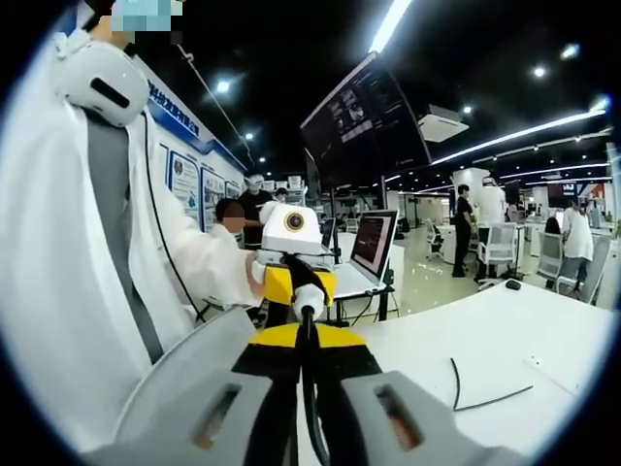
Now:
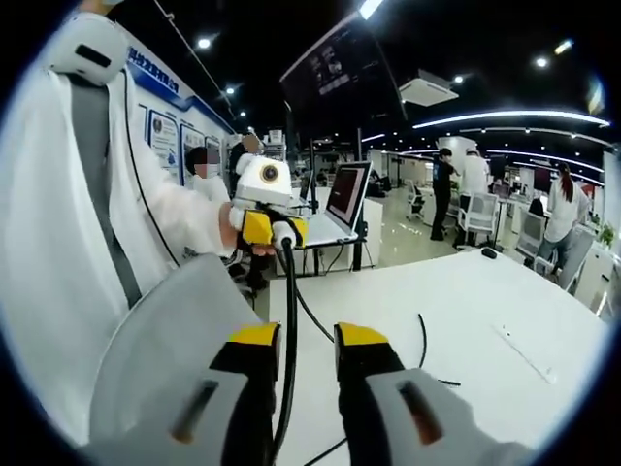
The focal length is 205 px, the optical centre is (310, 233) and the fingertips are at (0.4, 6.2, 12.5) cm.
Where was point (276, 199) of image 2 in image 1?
[302, 249]
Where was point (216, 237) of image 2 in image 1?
[244, 286]
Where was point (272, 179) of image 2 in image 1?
[297, 227]
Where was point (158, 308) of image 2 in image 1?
[183, 364]
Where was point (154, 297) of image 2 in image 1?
[179, 353]
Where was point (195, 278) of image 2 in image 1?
[222, 334]
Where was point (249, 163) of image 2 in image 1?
[273, 211]
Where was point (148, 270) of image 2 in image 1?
[171, 324]
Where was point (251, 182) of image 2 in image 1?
[276, 231]
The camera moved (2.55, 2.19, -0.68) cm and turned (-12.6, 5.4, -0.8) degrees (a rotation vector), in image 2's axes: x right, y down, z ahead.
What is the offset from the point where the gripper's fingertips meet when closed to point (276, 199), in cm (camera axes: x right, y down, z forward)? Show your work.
Same point in image 1: (302, 249)
Lens distortion: small
Corrected for the turn = (302, 249) rotated by (12.6, -5.4, 0.8) degrees = (282, 203)
Disparity in x = 282 - 276 = 6 px, too small to triangulate
Depth by eye ≈ 28.8 cm
Right of the camera ≈ -5.0 cm
Down from the camera ≈ -4.9 cm
From the fingertips = (right, down, depth) - fingertips = (-5.0, -4.9, 28.8) - (0.4, 6.2, 12.5) = (-5.4, -11.1, 16.3) cm
Between the fingers? no
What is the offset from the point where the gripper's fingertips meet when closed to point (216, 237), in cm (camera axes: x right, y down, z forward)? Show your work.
Same point in image 1: (244, 286)
Lens distortion: too large to triangulate
Depth by eye ≈ 31.7 cm
Right of the camera ≈ -15.7 cm
Down from the camera ≈ 0.7 cm
From the fingertips = (right, down, depth) - fingertips = (-15.7, 0.7, 31.7) - (0.4, 6.2, 12.5) = (-16.1, -5.5, 19.2) cm
Between the fingers? no
